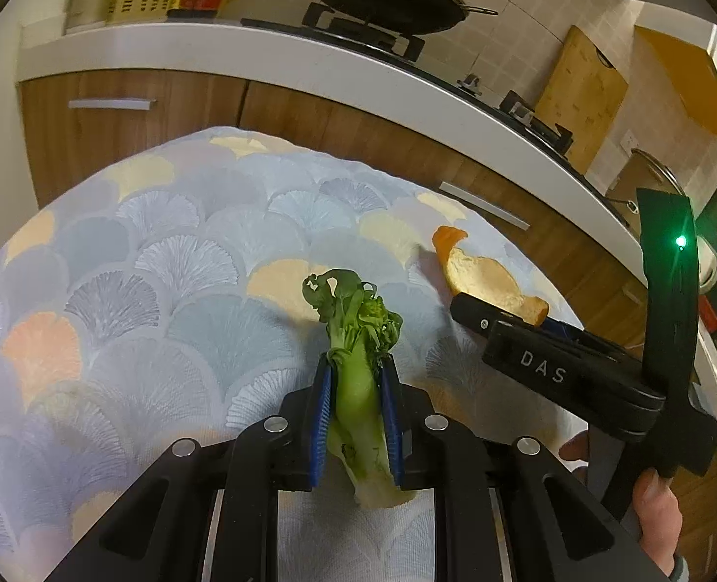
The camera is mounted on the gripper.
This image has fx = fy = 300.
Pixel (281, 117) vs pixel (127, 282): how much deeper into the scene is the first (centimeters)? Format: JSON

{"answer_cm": 14.4}

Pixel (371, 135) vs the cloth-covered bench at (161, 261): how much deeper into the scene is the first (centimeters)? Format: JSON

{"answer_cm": 14.7}

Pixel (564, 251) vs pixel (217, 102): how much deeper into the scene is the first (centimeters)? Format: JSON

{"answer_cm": 14.9}

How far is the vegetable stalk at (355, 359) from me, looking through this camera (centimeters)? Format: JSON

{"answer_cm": 11.4}

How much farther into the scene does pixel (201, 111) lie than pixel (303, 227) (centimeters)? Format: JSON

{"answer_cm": 5.4}

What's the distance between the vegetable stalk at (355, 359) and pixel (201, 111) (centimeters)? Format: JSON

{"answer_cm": 30.0}

